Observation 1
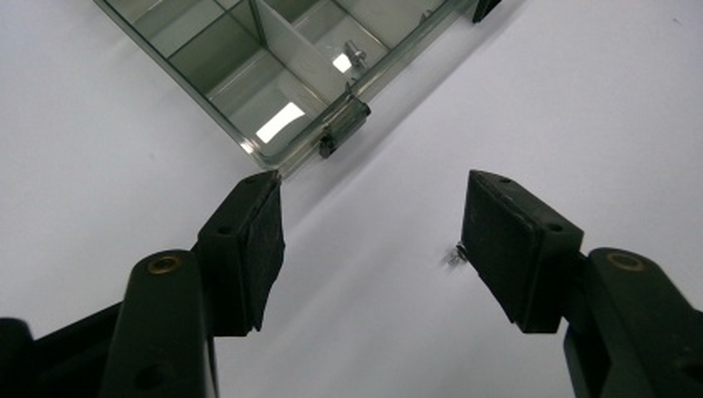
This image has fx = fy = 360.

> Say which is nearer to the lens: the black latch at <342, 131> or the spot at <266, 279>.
The spot at <266, 279>
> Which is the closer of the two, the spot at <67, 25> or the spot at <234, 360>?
The spot at <234, 360>
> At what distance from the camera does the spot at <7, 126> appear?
About 18 centimeters
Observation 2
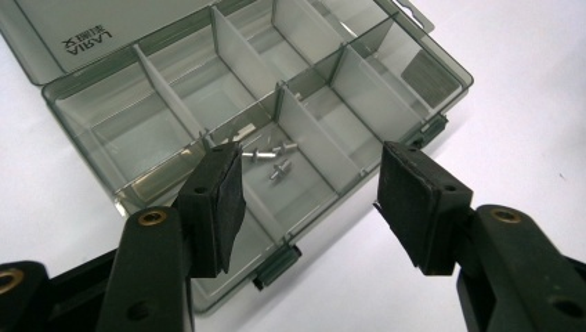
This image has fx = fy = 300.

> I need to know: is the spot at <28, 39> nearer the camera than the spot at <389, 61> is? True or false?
True
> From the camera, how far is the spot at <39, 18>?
About 18 centimeters
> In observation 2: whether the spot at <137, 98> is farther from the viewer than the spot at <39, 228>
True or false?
True
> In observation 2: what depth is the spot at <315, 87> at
About 20 centimeters
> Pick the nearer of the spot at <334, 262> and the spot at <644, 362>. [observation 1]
The spot at <644, 362>
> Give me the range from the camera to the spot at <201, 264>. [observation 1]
About 7 centimeters
